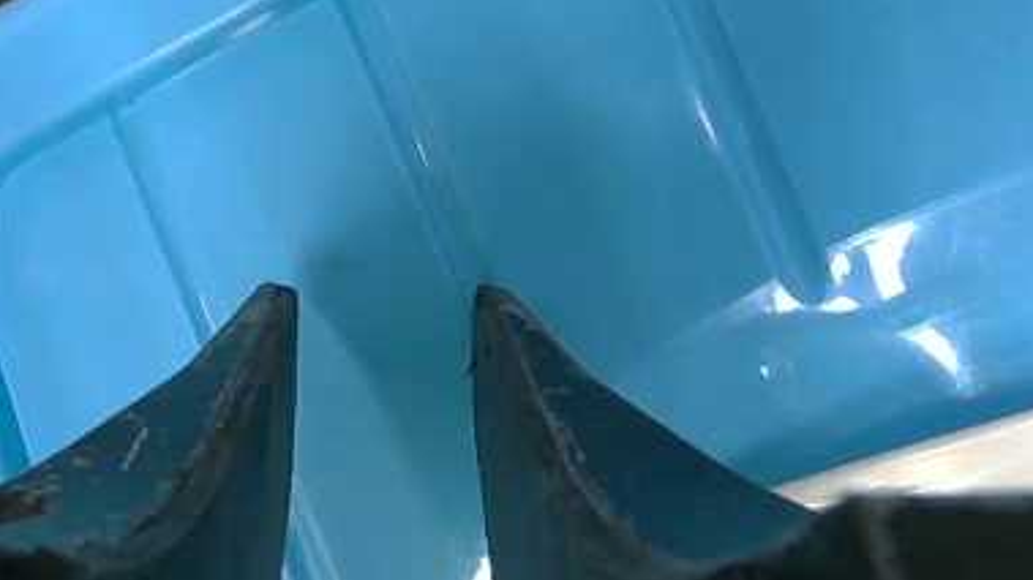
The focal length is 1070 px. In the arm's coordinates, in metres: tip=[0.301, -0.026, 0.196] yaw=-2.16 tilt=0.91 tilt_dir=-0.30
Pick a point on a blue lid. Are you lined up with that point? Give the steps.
Blue lid: at (775, 4)
Spot straight below the gripper: (387, 316)
Error right in the image ≈ 0.051 m
Error up in the image ≈ 0.040 m
Image right, in the arm's axes = (cos(yaw), sin(yaw)) = (cos(-2.16), sin(-2.16)) = (-0.556, -0.831)
Image up, in the arm's axes = (-sin(yaw), cos(yaw)) = (0.831, -0.556)
Move = error right × image right + error up × image up = 0.051 × (-0.556, -0.831) + 0.040 × (0.831, -0.556) = (0.005, -0.065) m
New position = tip + move = (0.301, -0.026) + (0.005, -0.065) = (0.306, -0.091) m
Length of the move = √(0.005² + (-0.065)²) = 0.065 m
Lined up (within 0.02 m)? 0.065 ≥ 0.02, so no
